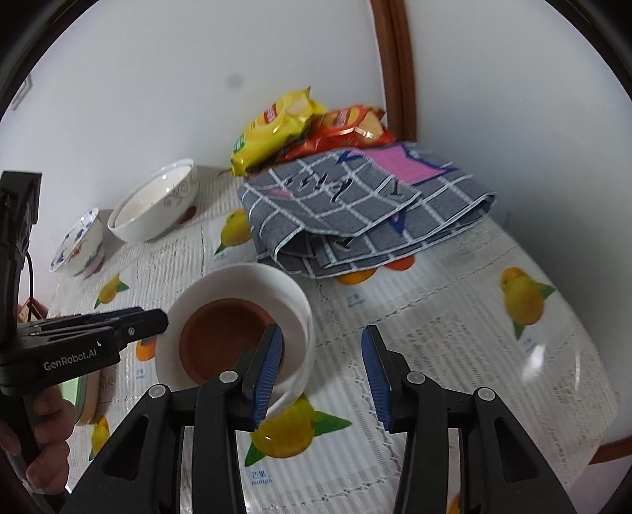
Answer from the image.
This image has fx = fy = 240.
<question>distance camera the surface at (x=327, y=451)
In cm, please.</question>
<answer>Looks like 13.9 cm.</answer>
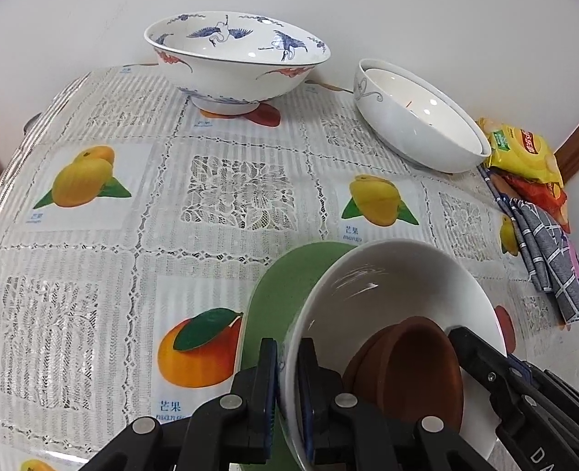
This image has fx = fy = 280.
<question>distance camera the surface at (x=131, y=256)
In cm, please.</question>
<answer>Looks like 15.9 cm.</answer>
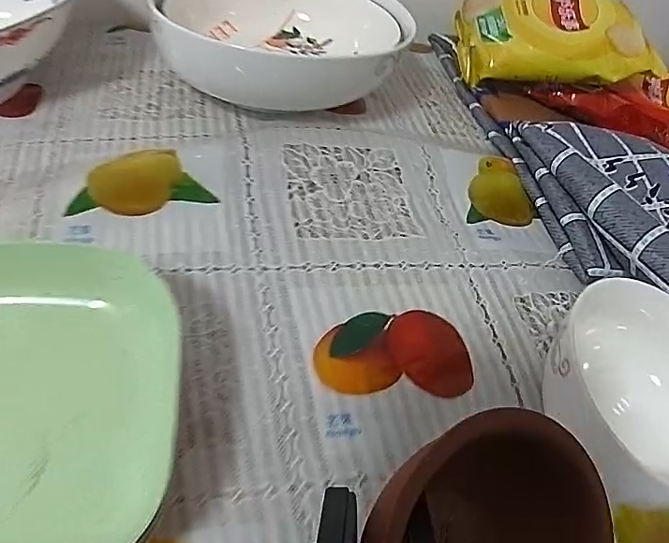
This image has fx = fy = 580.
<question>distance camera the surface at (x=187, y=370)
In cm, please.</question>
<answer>Looks like 25.7 cm.</answer>
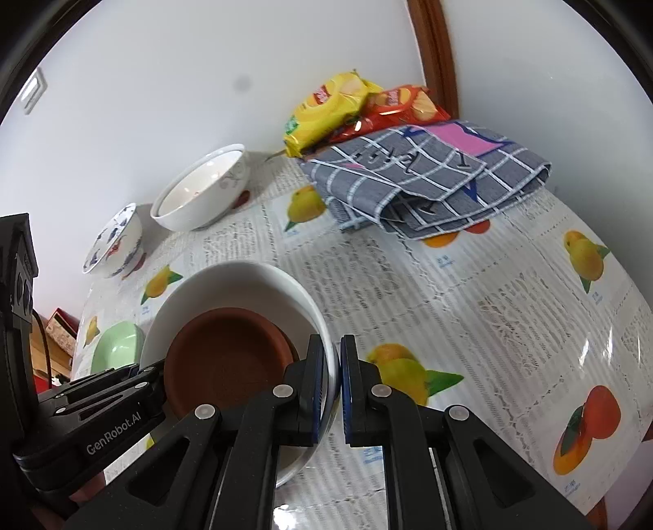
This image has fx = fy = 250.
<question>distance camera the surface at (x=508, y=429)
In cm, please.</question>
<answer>Looks like 11.9 cm.</answer>
